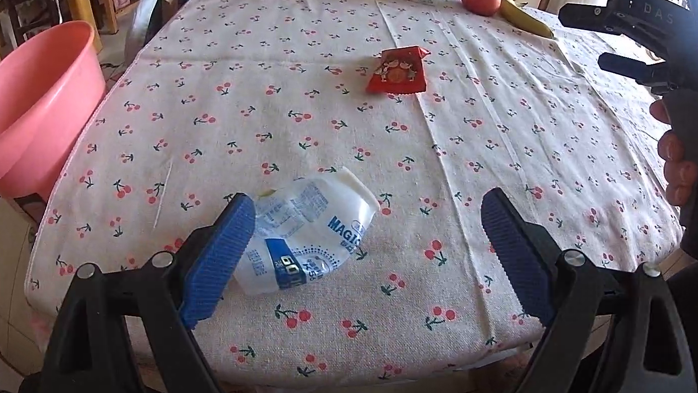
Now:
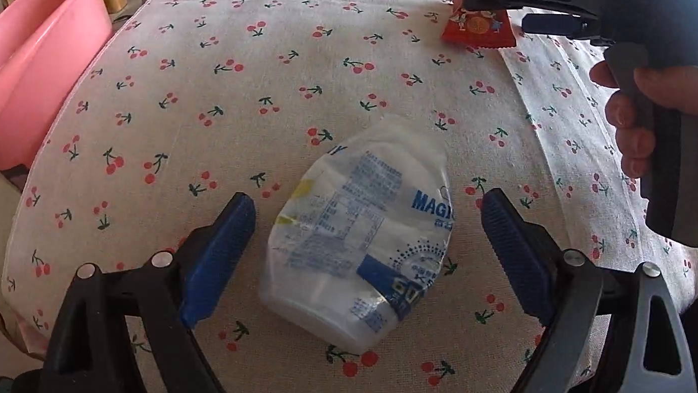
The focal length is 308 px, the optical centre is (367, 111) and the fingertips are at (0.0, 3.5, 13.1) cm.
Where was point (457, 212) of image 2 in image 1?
[367, 218]
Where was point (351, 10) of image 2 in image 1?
[296, 70]
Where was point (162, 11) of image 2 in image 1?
[148, 71]
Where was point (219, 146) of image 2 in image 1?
[200, 176]
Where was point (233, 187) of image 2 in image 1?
[213, 202]
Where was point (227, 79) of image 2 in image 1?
[203, 129]
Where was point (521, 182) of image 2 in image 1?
[422, 196]
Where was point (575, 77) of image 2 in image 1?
[489, 108]
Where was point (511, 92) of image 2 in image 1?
[422, 127]
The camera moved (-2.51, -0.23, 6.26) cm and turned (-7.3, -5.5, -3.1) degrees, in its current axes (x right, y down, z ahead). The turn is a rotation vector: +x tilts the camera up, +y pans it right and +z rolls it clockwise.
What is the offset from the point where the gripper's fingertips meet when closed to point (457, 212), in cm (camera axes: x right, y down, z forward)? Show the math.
In image 1: (367, 218)
Lens distortion: too large to triangulate
Depth ≈ 12.9 cm
Right of the camera ≈ 4.0 cm
Down from the camera ≈ 4.5 cm
From the fingertips = (right, down, depth) - fingertips = (4.0, 4.5, 12.9) - (0.0, 3.5, 13.1) = (4.0, 1.0, -0.2) cm
If I closed now, would that point be between the fingertips? maybe
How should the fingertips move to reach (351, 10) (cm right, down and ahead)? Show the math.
In image 1: (296, 70)
Lens distortion: too large to triangulate
Depth ≈ 22.8 cm
Right of the camera ≈ -1.2 cm
Down from the camera ≈ -7.7 cm
From the fingertips = (right, down, depth) - fingertips = (-1.2, -7.7, 22.8) - (0.0, 3.5, 13.1) = (-1.2, -11.2, 9.7) cm
If I closed now, would that point be between the fingertips? no
